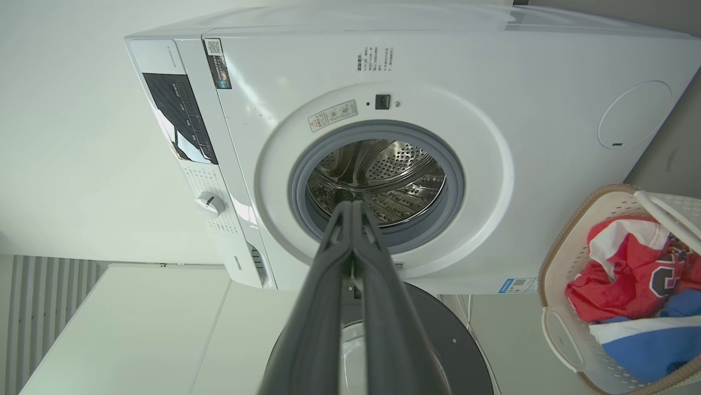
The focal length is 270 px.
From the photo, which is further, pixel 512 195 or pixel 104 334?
pixel 104 334

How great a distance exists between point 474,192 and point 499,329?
75.0cm

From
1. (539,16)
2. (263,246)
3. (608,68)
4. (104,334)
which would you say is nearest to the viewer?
(608,68)

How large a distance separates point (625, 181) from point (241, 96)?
0.688 metres

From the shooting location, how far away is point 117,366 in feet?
3.788

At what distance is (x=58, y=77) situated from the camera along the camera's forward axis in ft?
2.975

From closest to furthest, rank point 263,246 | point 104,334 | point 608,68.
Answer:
point 608,68
point 263,246
point 104,334

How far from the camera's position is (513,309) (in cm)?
88.4

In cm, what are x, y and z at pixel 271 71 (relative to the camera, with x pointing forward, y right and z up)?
(37.2, -10.6, 17.1)

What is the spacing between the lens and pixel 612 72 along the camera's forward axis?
35.7cm

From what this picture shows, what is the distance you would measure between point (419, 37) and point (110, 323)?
1857 millimetres

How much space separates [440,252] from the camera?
629mm

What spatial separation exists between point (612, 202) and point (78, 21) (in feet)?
4.799

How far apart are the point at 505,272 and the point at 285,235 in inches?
20.94

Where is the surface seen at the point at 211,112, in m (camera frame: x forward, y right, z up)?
(0.417, -0.213, 0.129)

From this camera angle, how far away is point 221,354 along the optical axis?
3.824ft

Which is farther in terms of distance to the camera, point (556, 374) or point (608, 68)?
point (556, 374)

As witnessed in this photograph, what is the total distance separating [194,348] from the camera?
1.204m

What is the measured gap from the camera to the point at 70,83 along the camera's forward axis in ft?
3.040

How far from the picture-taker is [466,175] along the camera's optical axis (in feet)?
1.618

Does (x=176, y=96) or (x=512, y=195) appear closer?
(x=176, y=96)

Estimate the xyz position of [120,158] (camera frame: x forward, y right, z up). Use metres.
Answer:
(1.133, -0.974, 0.155)

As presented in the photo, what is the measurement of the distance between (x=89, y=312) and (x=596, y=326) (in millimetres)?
2094
